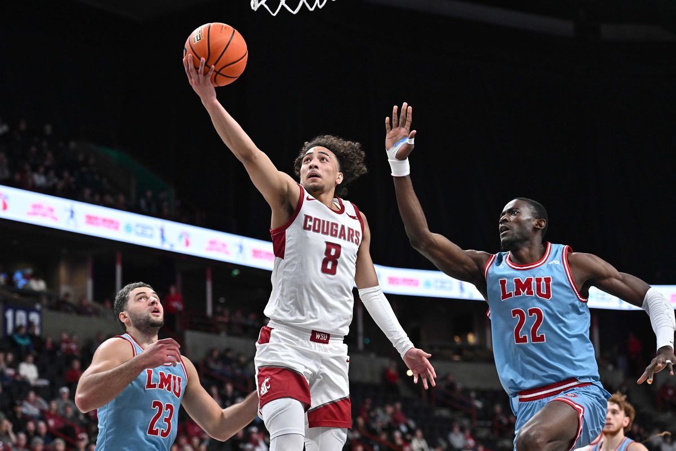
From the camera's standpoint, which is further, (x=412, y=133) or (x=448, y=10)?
(x=448, y=10)

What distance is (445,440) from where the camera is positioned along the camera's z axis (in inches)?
878

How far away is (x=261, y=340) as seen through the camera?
5.14m

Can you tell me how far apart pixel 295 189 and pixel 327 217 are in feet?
0.88

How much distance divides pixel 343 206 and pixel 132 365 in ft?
5.34

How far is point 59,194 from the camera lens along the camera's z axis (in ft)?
75.0

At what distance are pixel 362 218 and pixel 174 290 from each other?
20833mm

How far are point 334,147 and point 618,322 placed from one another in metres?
31.1

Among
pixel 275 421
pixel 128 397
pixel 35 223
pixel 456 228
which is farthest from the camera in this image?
pixel 456 228

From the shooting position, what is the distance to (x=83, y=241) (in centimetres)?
2522

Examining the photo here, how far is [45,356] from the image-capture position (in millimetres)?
18203

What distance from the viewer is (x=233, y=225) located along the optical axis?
27391 millimetres

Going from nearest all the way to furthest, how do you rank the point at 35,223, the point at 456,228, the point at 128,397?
the point at 128,397 → the point at 35,223 → the point at 456,228

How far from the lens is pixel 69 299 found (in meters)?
23.6

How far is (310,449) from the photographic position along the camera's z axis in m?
5.08

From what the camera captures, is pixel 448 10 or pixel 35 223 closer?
pixel 35 223

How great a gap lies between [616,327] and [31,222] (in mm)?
22815

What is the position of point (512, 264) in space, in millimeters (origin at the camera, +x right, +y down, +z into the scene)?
(1247, 279, 6164)

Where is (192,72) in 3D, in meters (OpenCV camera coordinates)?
(-0.81, -0.85, 4.83)

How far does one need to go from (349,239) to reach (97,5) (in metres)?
27.9

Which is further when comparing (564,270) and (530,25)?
(530,25)

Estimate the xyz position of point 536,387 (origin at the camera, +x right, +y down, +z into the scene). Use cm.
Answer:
(133, 109, 583)

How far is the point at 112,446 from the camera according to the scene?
18.8ft
